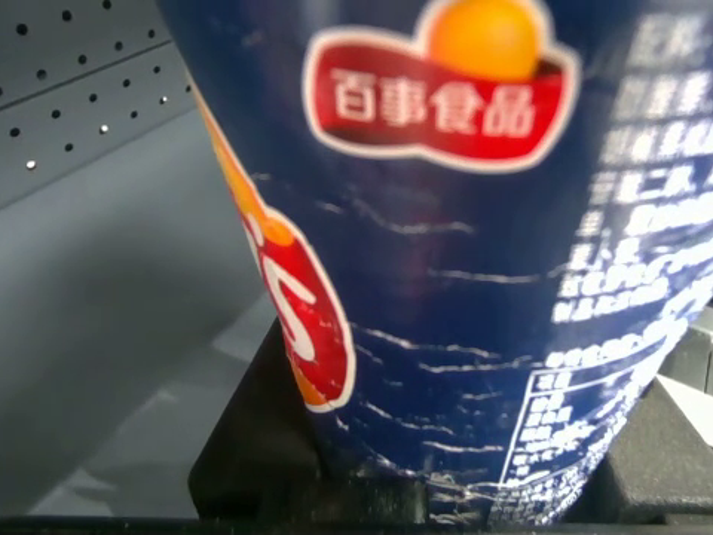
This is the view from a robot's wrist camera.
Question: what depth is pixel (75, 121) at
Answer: It's roughly 30.9 cm from the lens.

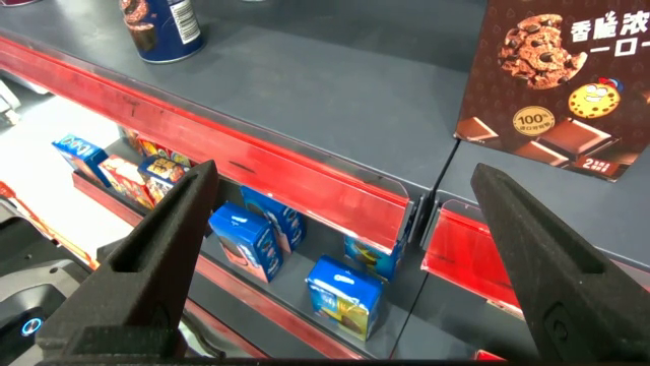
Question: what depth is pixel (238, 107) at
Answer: It's roughly 26.8 cm from the lens.

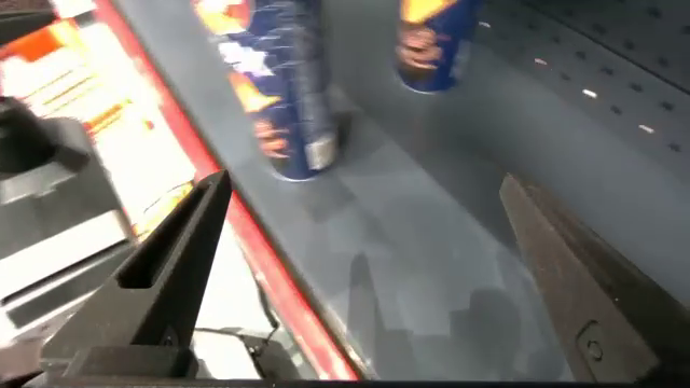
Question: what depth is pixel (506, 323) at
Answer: It's roughly 24.5 cm from the lens.

